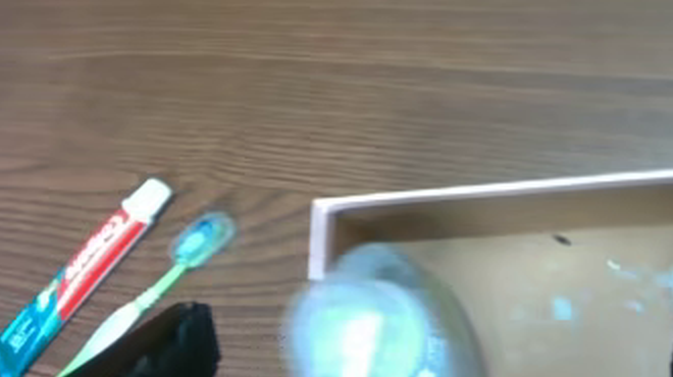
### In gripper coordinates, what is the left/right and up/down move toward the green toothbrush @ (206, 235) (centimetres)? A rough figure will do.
The gripper should go 14 centimetres left and 17 centimetres down.

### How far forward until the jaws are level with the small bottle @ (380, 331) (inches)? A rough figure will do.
Around 4 inches forward.

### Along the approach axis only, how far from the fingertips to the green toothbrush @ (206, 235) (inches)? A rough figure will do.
Looks like 10 inches.

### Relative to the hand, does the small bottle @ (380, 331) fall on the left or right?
Left, no doubt.

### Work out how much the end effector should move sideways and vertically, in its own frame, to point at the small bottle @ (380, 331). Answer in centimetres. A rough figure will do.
The sideways and vertical offset from the gripper's axis to the small bottle @ (380, 331) is 2 centimetres left and 10 centimetres down.

